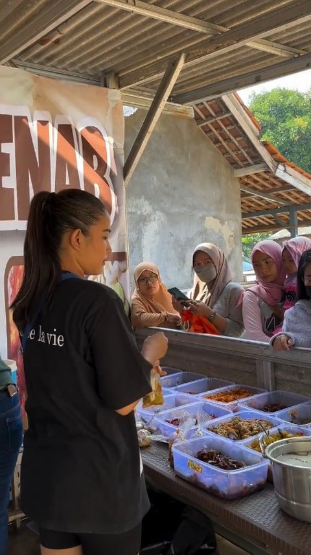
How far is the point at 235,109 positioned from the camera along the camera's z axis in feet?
24.8

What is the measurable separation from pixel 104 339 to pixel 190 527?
4.06 ft

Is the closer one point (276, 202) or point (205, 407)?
point (205, 407)

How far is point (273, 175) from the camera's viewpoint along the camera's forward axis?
8.93 m

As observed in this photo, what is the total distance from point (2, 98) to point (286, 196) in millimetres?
7859

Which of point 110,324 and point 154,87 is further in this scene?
point 154,87

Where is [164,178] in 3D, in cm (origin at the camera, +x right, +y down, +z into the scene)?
(15, -154, 787)

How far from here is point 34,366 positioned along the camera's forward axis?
4.39 ft

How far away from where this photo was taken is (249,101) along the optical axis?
150 ft

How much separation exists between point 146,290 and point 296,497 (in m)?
2.27

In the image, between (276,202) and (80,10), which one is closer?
(80,10)

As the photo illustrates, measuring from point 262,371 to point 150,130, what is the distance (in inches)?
76.1

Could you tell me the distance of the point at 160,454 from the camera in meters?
2.14

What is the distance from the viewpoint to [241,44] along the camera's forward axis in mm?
3023

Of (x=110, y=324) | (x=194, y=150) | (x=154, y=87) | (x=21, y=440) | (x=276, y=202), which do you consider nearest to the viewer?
(x=110, y=324)

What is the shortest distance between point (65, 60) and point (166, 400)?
2.48 meters

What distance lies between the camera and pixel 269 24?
2850 mm

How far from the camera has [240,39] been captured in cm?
299

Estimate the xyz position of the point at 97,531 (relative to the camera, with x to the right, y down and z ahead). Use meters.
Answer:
(-0.15, 0.65, 1.28)

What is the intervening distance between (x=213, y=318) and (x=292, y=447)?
5.37ft

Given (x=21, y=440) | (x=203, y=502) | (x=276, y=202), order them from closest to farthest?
1. (x=203, y=502)
2. (x=21, y=440)
3. (x=276, y=202)

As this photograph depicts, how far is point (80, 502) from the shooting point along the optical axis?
1.27 meters

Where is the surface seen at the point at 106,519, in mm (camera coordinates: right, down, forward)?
(-124, 615, 1285)
